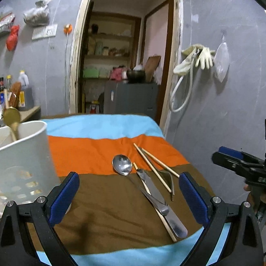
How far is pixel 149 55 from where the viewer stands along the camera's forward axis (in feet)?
4.915

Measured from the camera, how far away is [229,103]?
55.6cm

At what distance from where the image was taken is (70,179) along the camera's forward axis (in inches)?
3.54

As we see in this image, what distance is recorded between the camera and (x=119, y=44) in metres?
1.744

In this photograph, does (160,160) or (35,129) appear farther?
(160,160)

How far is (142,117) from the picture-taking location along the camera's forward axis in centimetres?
52.6

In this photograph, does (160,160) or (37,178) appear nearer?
(37,178)

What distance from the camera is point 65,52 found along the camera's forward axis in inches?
22.37

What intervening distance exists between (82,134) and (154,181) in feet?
0.829

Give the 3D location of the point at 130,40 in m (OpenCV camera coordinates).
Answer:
(-0.019, -1.603, 1.731)

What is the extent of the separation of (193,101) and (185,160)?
69.3cm

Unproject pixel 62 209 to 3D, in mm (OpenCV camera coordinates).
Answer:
(-49, 53, 65)

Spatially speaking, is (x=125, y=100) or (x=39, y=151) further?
(x=125, y=100)

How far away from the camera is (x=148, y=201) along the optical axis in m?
0.184

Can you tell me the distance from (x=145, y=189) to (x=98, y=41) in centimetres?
220.2

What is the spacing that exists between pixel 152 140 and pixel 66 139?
0.854 feet

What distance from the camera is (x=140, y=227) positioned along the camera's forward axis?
0.136 metres
